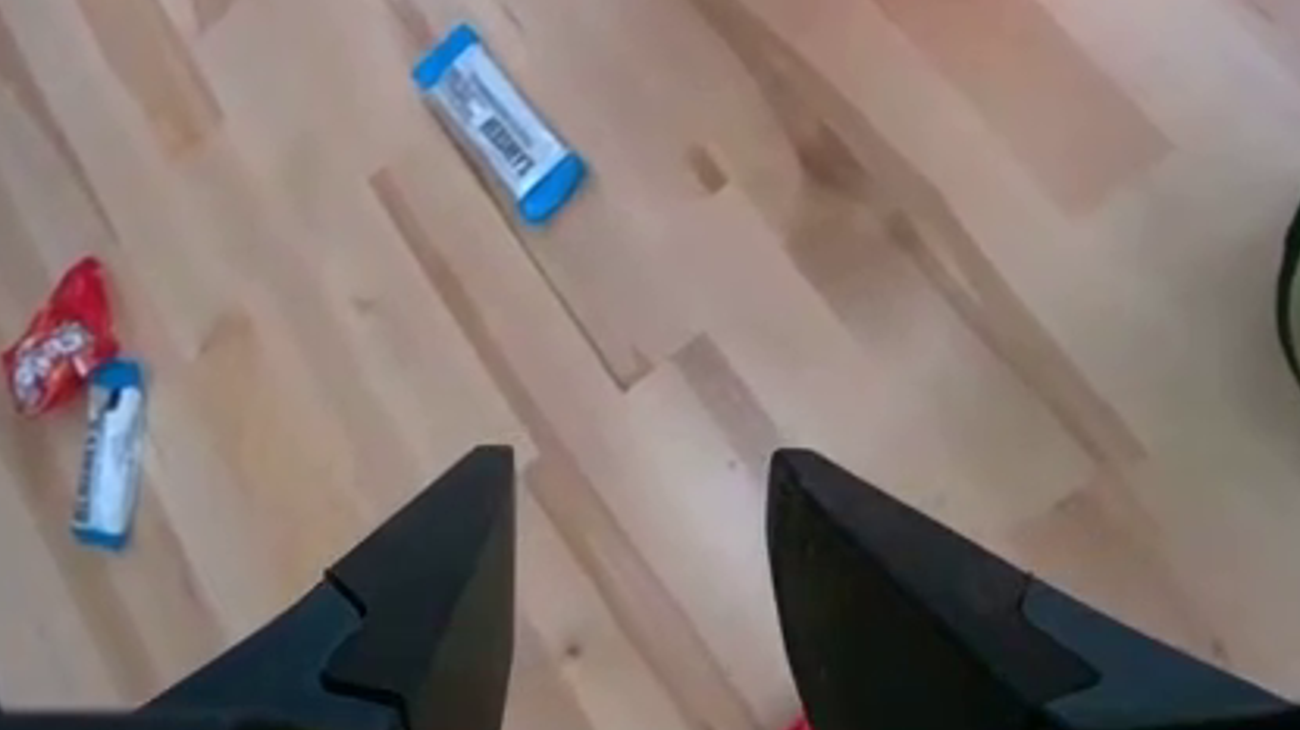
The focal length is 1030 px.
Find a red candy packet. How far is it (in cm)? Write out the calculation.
Position in the image: (64, 343)
Edge pixels: (13, 392), (106, 299)
Span in pixels = sqrt((106 - 13)^2 + (392 - 299)^2) = 132 px
True span: about 6.6 cm
Depth = focal length * true span / span in pixels = 1030 * 6.6 / 132 = 51.5 cm
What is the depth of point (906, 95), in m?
0.400
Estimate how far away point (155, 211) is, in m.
0.522
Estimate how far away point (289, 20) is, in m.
0.508
